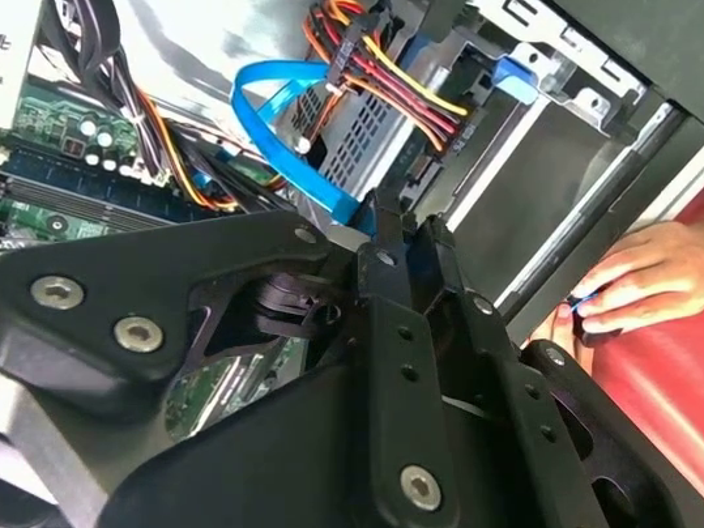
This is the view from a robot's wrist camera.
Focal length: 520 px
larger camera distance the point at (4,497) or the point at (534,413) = The point at (4,497).
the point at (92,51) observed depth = 18.3 centimeters.
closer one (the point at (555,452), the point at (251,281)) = The point at (555,452).
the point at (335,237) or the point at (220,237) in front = The point at (220,237).
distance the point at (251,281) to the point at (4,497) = 31.8 centimeters.
